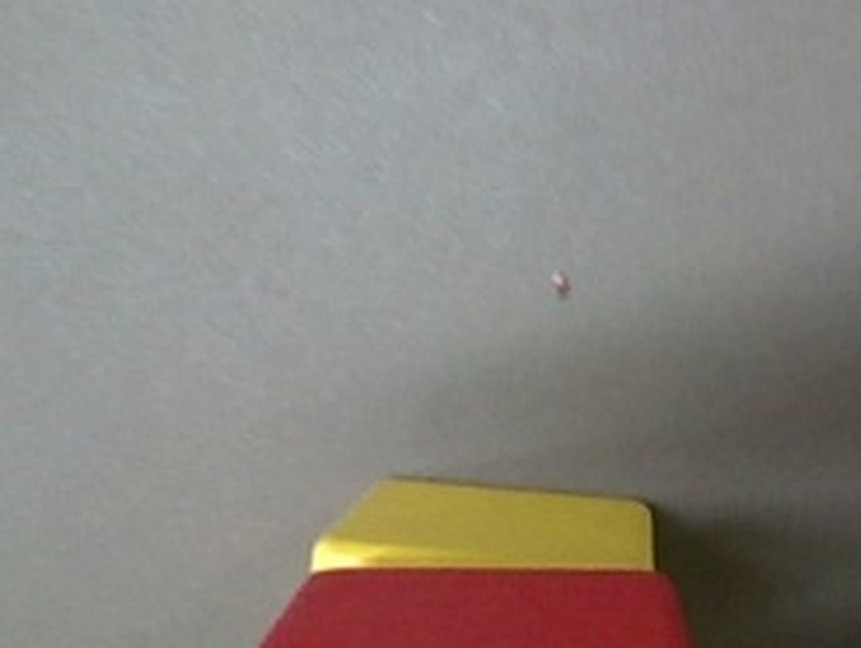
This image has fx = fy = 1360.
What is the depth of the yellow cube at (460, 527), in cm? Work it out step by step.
Actual span ≈ 5.2 cm
Opposite edges: (334, 527), (652, 527)
Span in pixels = 652 − 334 = 318 px
Distance = focal length × actual span ÷ span in pixels = 1360 × 5.2 ÷ 318 = 22.2 cm
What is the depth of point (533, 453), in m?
0.238
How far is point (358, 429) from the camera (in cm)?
23.9
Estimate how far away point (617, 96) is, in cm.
23.2
